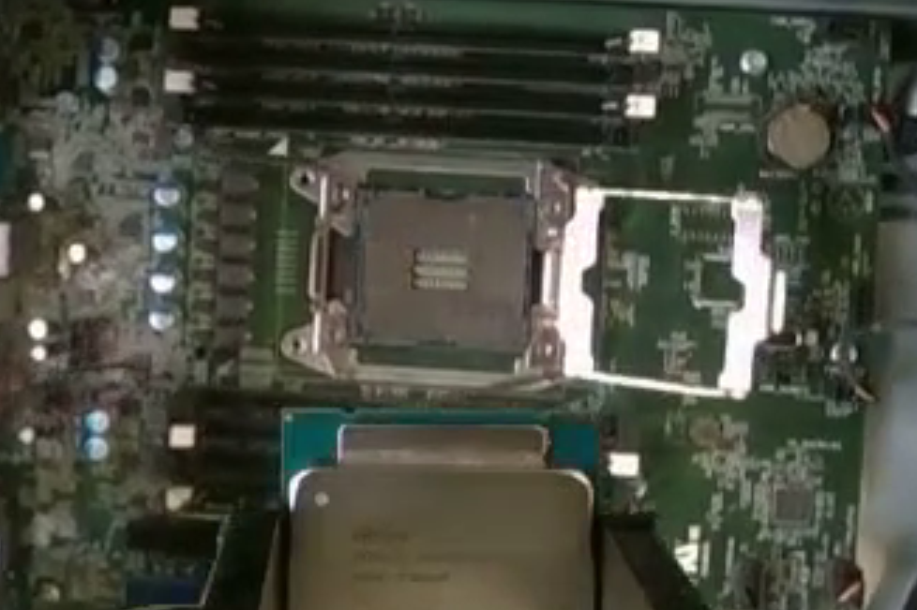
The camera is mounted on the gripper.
- nearer item, the cpu located at x=443, y=605 vs the motherboard located at x=718, y=453: the cpu
- the load plate located at x=679, y=299 grip opening: 7 cm
- depth at the load plate located at x=679, y=299: 37 cm
